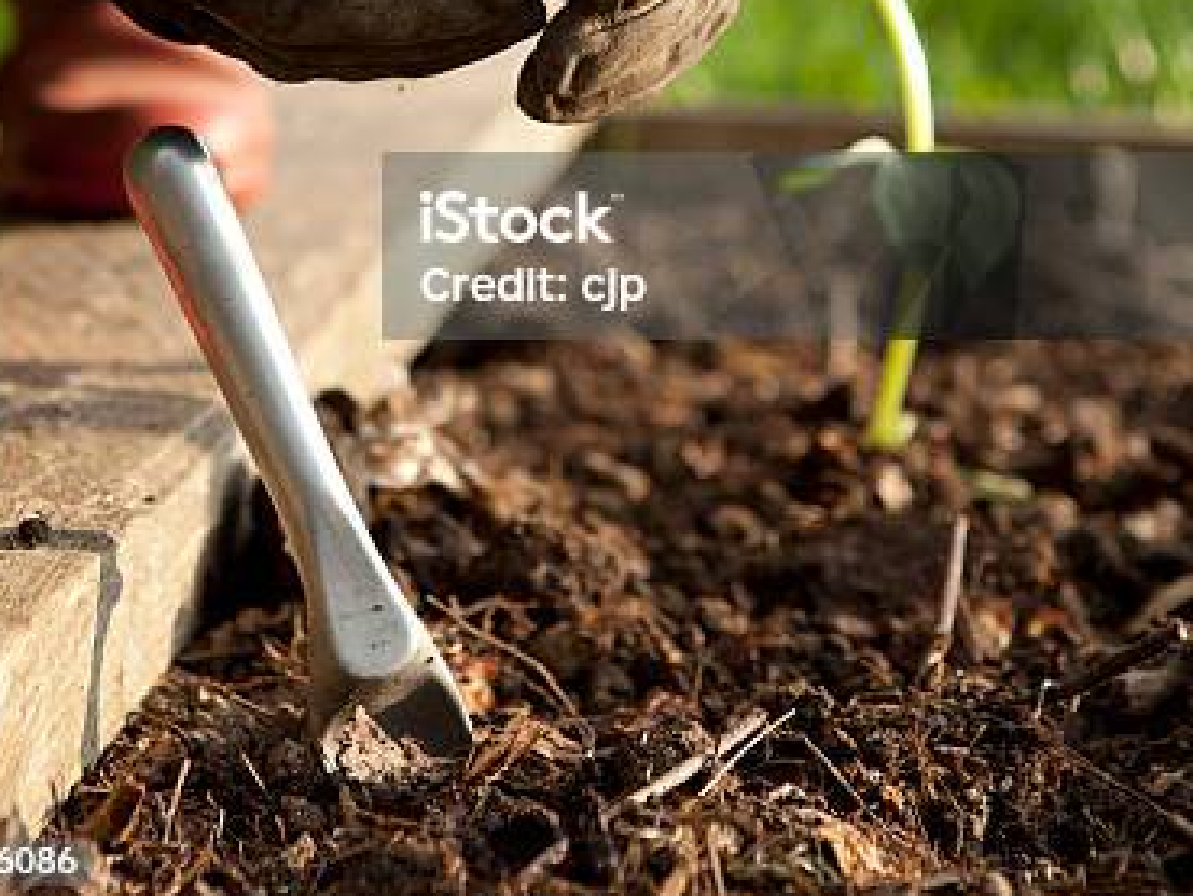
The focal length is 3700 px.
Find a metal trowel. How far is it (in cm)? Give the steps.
Position in the image: (295, 460)
Edge pixels: (153, 131), (431, 752)
Apparent span = sqrt((431 - 153)**2 + (752 - 131)**2) = 680 px
Real span ~ 20.1 cm
Distance from the camera = focal length * real span / apparent span = 3700 * 20.1 / 680 = 109.4 cm
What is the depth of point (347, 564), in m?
1.094
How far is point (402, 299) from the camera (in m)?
1.464
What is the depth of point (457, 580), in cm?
125.6
